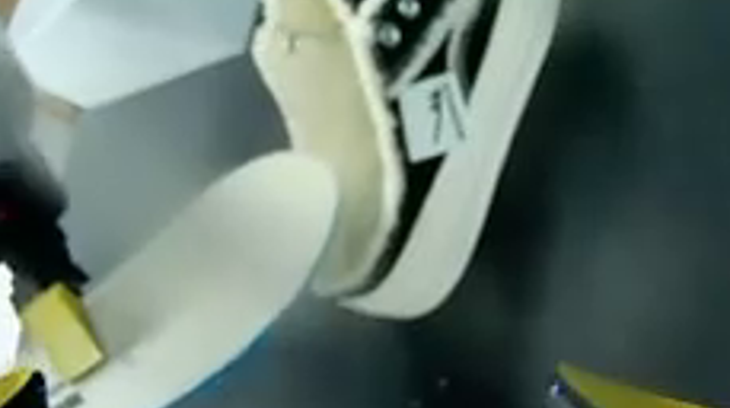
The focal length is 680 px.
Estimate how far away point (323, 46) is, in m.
0.328
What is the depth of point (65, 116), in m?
1.618
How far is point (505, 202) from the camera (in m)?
0.313
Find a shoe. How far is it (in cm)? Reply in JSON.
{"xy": [396, 46], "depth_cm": 28.8}
